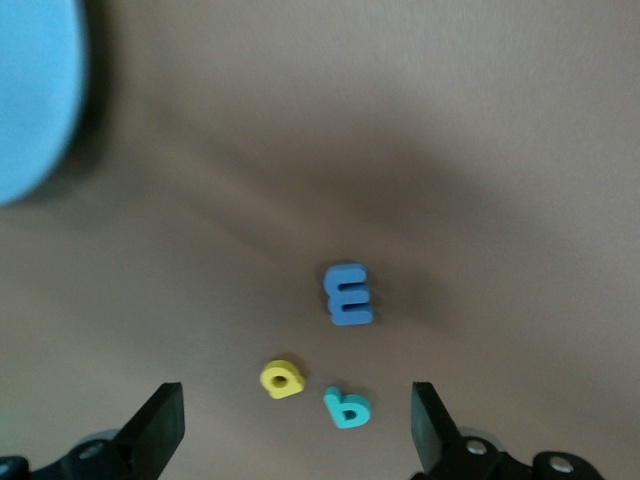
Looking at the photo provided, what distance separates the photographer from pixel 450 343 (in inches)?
9.17

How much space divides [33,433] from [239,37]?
355 millimetres

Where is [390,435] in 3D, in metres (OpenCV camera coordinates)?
(0.047, 0.134, 0.270)

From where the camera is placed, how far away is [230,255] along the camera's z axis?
0.747 ft

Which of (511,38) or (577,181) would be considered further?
(577,181)

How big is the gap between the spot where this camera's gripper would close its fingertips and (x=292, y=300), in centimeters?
7.7

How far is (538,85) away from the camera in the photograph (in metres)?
0.172

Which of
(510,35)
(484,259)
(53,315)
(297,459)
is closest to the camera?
(510,35)

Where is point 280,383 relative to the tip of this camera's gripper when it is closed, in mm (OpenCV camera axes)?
(-18, 31, 96)

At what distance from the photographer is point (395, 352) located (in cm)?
24.1

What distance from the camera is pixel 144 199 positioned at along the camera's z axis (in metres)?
0.220

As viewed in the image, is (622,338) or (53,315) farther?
(53,315)

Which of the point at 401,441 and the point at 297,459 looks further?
the point at 297,459

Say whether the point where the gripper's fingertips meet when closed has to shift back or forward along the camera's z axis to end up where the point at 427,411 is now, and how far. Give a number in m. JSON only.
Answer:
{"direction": "back", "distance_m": 0.039}

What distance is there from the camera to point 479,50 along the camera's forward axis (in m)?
0.169

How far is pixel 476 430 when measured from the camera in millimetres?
258

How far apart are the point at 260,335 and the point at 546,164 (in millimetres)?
188

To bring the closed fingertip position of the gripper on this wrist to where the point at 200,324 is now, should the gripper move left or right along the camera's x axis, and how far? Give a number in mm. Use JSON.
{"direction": "left", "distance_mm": 69}

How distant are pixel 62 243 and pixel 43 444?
0.205m

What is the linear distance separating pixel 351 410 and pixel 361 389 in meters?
0.020

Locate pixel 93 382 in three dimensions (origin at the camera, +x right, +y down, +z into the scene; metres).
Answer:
(-0.172, 0.103, 0.287)

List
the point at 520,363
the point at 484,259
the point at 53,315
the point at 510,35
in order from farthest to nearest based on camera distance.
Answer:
the point at 53,315 > the point at 520,363 > the point at 484,259 > the point at 510,35

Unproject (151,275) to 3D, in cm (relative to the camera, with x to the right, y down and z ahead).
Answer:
(-10.7, 1.9, 24.1)

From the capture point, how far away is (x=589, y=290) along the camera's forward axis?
0.681ft

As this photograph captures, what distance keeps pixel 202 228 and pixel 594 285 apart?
0.218m

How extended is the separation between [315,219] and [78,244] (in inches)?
5.92

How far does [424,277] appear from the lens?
0.217 metres
